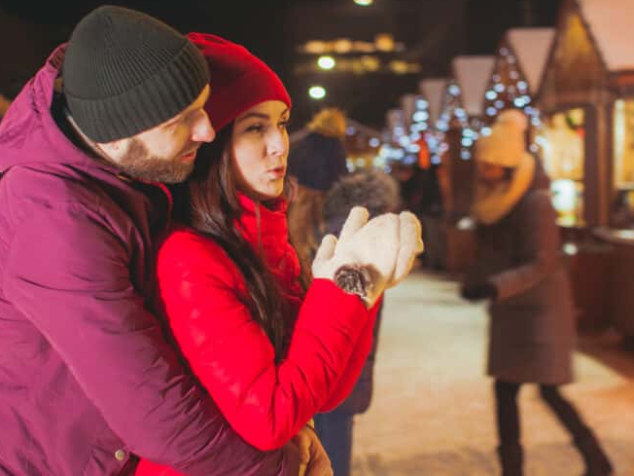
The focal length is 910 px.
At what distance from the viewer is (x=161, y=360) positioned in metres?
1.51

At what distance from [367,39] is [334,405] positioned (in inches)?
2787

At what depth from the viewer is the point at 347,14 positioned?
71.0m

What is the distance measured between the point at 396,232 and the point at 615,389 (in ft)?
19.3

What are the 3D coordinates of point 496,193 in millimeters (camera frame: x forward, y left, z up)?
(4766, -953, 237)

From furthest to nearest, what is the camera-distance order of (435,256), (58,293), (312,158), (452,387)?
(435,256)
(452,387)
(312,158)
(58,293)

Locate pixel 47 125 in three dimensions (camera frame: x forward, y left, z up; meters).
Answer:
(1.58, 0.46, 0.19)

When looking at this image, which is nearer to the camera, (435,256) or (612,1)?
(612,1)

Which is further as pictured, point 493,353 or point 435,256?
point 435,256

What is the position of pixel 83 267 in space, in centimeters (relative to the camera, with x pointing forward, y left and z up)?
(147, 37, -5)

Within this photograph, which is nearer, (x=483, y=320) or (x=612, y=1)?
(x=612, y=1)

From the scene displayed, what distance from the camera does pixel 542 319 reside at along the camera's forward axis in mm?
4673

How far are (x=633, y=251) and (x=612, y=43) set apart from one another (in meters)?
1.98

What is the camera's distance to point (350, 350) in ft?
5.49

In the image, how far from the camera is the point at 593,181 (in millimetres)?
10510

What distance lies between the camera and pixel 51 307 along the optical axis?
1487mm

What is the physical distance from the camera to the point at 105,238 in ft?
4.92

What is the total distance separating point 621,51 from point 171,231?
7.13m

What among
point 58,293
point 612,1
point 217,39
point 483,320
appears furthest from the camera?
point 483,320

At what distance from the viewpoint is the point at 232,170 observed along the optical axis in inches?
72.9

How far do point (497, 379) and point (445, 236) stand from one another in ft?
34.3

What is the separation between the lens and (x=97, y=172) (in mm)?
1582

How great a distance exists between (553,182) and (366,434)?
7483 millimetres
